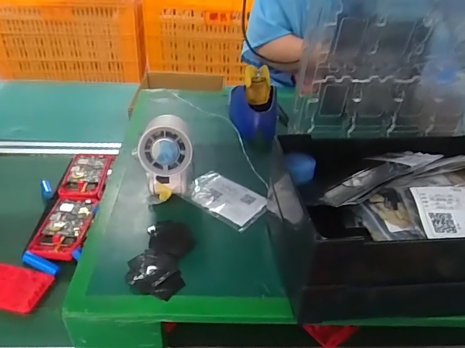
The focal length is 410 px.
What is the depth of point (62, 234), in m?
0.599
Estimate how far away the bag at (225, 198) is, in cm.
52.0
